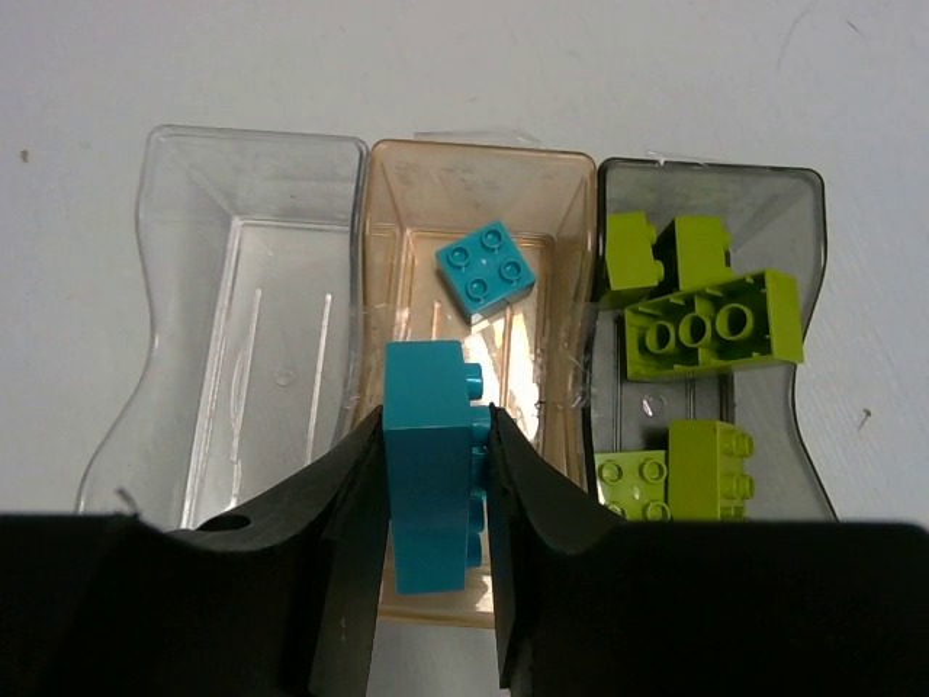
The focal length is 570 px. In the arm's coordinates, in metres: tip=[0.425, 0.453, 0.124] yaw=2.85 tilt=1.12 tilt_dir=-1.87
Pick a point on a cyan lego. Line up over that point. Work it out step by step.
Cyan lego: pixel (431, 465)
Going straight down, the gripper lands at: (440, 420)
Offset right in the image ≈ -0.002 m
Offset up in the image ≈ -0.012 m
Image right, in the arm's axes = (cos(yaw), sin(yaw)) = (cos(2.85), sin(2.85)) = (-0.958, 0.287)
Image up, in the arm's axes = (-sin(yaw), cos(yaw)) = (-0.287, -0.958)
Move = offset right × image right + offset up × image up = -0.002 × (-0.958, 0.287) + (-0.012) × (-0.287, -0.958) = (0.005, 0.011) m
Target = tip + move = (0.425, 0.453) + (0.005, 0.011) = (0.430, 0.464) m
Distance to move = √(0.005² + 0.011²) = 0.012 m
Lined up before the move (within 0.02 m)? 0.012 < 0.02, so yes
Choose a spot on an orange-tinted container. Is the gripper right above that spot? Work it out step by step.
Orange-tinted container: pixel (545, 190)
Going straight down, the gripper lands at: (440, 420)
Offset right in the image ≈ 0.038 m
Offset up in the image ≈ 0.096 m
Image right, in the arm's axes = (cos(yaw), sin(yaw)) = (cos(2.85), sin(2.85)) = (-0.958, 0.287)
Image up, in the arm's axes = (-sin(yaw), cos(yaw)) = (-0.287, -0.958)
Move = offset right × image right + offset up × image up = 0.038 × (-0.958, 0.287) + 0.096 × (-0.287, -0.958) = (-0.064, -0.081) m
Target = tip + move = (0.425, 0.453) + (-0.064, -0.081) = (0.361, 0.372) m
Distance to move = √((-0.064)² + (-0.081)²) = 0.103 m
Lined up (within 0.02 m)? 0.103 ≥ 0.02, so no
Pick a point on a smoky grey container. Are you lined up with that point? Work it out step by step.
Smoky grey container: pixel (711, 180)
Going straight down, the gripper lands at: (440, 420)
Offset right in the image ≈ 0.095 m
Offset up in the image ≈ 0.092 m
Image right, in the arm's axes = (cos(yaw), sin(yaw)) = (cos(2.85), sin(2.85)) = (-0.958, 0.287)
Image up, in the arm's axes = (-sin(yaw), cos(yaw)) = (-0.287, -0.958)
Move = offset right × image right + offset up × image up = 0.095 × (-0.958, 0.287) + 0.092 × (-0.287, -0.958) = (-0.117, -0.061) m
Target = tip + move = (0.425, 0.453) + (-0.117, -0.061) = (0.308, 0.392) m
Distance to move = √((-0.117)² + (-0.061)²) = 0.132 m
Lined up (within 0.02 m)? 0.132 ≥ 0.02, so no
